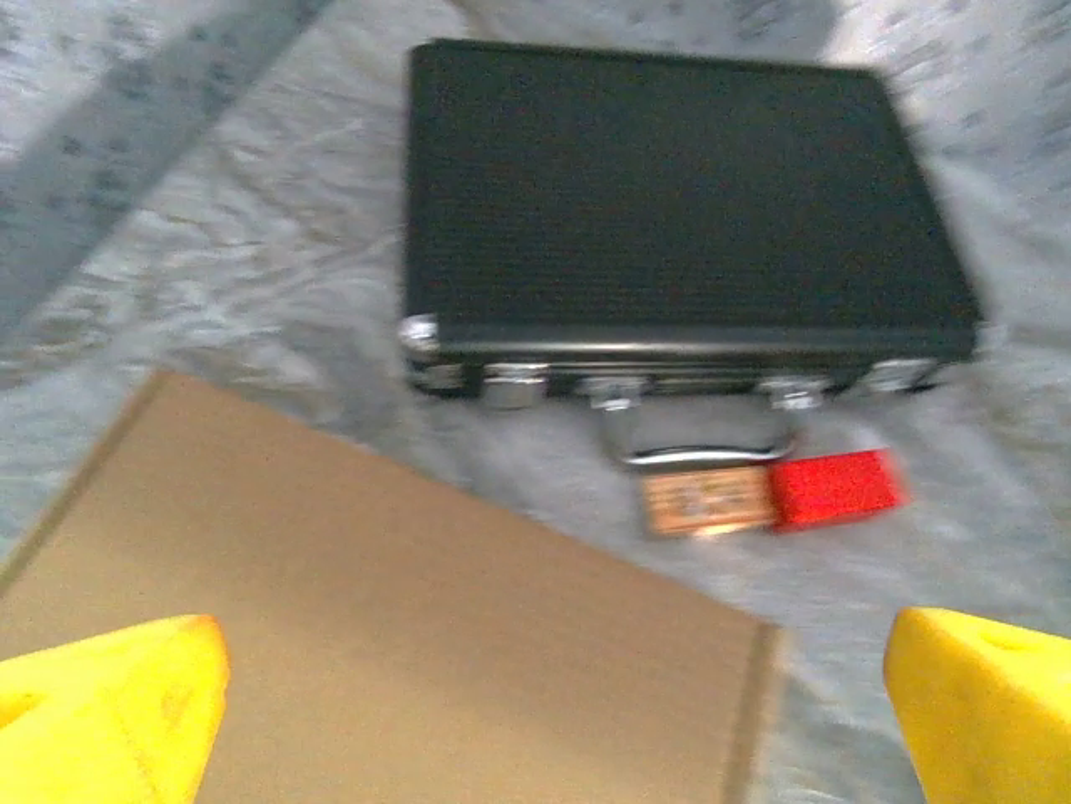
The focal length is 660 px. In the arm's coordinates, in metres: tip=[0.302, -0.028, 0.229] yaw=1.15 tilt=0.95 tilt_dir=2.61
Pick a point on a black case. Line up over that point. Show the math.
Black case: at (681, 225)
Where the gripper would land: (484, 712)
Error right in the image ≈ 0.087 m
Error up in the image ≈ 0.220 m
Image right, in the arm's axes = (cos(yaw), sin(yaw)) = (cos(1.15), sin(1.15)) = (0.408, 0.913)
Image up, in the arm's axes = (-sin(yaw), cos(yaw)) = (-0.913, 0.408)
Move = error right · image right + error up · image up = 0.087 · (0.408, 0.913) + 0.220 · (-0.913, 0.408) = (-0.165, 0.169) m
Goal = tip + move = (0.302, -0.028) + (-0.165, 0.169) = (0.137, 0.141) m
Distance to move = √((-0.165)² + 0.169²) = 0.236 m
Already lined up (within 0.02 m)? 0.236 ≥ 0.02, so no
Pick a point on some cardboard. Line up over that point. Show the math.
Cardboard: at (432, 649)
Where the gripper would land: (484, 712)
Error right in the image ≈ -0.021 m
Error up in the image ≈ 0.021 m
Image right, in the arm's axes = (cos(yaw), sin(yaw)) = (cos(1.15), sin(1.15)) = (0.408, 0.913)
Image up, in the arm's axes = (-sin(yaw), cos(yaw)) = (-0.913, 0.408)
Move = error right · image right + error up · image up = -0.021 · (0.408, 0.913) + 0.021 · (-0.913, 0.408) = (-0.028, -0.011) m
Goal = tip + move = (0.302, -0.028) + (-0.028, -0.011) = (0.274, -0.039) m
Distance to move = √((-0.028)² + (-0.011)²) = 0.030 m
Already lined up (within 0.02 m)? 0.030 ≥ 0.02, so no
